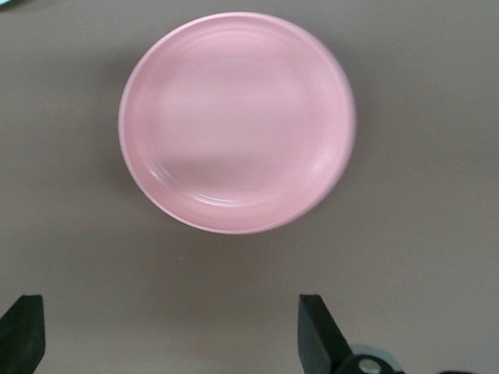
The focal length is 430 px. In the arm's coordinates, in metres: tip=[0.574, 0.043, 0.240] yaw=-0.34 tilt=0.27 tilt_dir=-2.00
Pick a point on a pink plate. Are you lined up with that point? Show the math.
Pink plate: pixel (236, 121)
Where the gripper would land: (193, 117)
Error right in the image ≈ 0.039 m
Error up in the image ≈ -0.004 m
Image right, in the arm's axes = (cos(yaw), sin(yaw)) = (cos(-0.34), sin(-0.34)) = (0.943, -0.333)
Image up, in the arm's axes = (-sin(yaw), cos(yaw)) = (0.333, 0.943)
Move = error right × image right + error up × image up = 0.039 × (0.943, -0.333) + (-0.004) × (0.333, 0.943) = (0.035, -0.017) m
Goal = tip + move = (0.574, 0.043) + (0.035, -0.017) = (0.609, 0.026) m
Length of the move = √(0.035² + (-0.017)²) = 0.039 m
Lined up (within 0.02 m)? 0.039 ≥ 0.02, so no
